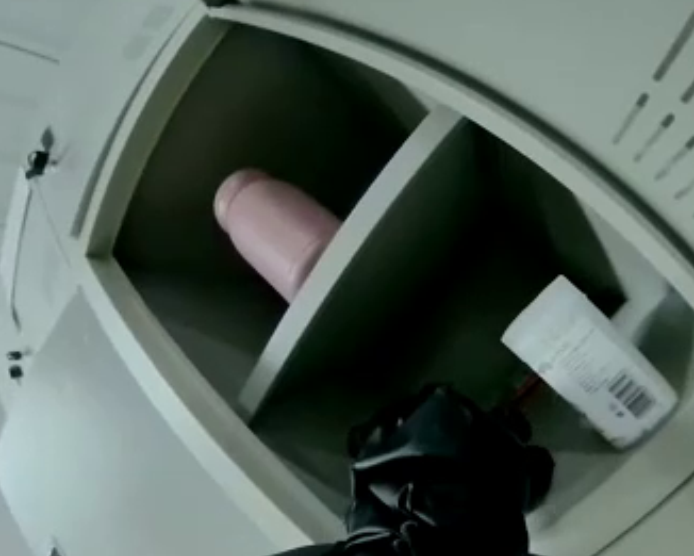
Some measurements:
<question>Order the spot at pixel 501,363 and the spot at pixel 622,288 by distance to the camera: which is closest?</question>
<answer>spot at pixel 622,288</answer>
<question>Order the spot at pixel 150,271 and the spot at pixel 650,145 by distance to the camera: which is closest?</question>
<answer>spot at pixel 650,145</answer>
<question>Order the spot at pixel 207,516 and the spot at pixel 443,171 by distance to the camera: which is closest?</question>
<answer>spot at pixel 207,516</answer>
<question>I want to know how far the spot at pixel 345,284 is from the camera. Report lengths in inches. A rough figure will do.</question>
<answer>9</answer>
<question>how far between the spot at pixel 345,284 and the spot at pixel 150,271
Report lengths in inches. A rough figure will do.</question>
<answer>11</answer>
